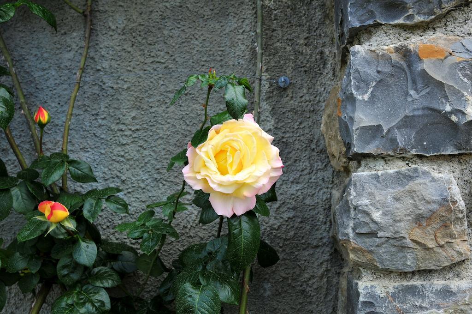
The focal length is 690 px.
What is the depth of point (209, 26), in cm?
101.7
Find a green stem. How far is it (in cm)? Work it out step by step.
Position in the image: (206, 108)
Edge pixels: (200, 130), (210, 85)
Size in pixels = sqrt((210 - 200)^2 + (130 - 85)^2) = 46 px
Actual size ≈ 5.7 cm
Depth = focal length * actual size / size in pixels = 690 * 5.7 / 46 = 85.5 cm
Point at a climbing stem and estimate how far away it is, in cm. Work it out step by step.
Position in the image: (15, 148)
Edge pixels: (6, 129), (25, 168)
Size in pixels = sqrt((25 - 6)^2 + (168 - 129)^2) = 43 px
Actual size ≈ 6.3 cm
Depth = focal length * actual size / size in pixels = 690 * 6.3 / 43 = 101.1 cm
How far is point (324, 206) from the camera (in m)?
0.98
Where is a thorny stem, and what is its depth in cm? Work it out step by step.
Position in the image: (161, 243)
Edge pixels: (138, 297), (184, 180)
Size in pixels = sqrt((184 - 138)^2 + (297 - 180)^2) = 126 px
Actual size ≈ 16.3 cm
Depth = focal length * actual size / size in pixels = 690 * 16.3 / 126 = 89.3 cm
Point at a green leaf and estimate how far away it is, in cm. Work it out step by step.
Position in the image: (243, 239)
Edge pixels: (238, 271), (248, 211)
Size in pixels = sqrt((248 - 238)^2 + (271 - 211)^2) = 61 px
Actual size ≈ 7.1 cm
Depth = focal length * actual size / size in pixels = 690 * 7.1 / 61 = 80.3 cm
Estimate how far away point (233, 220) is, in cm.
81.4
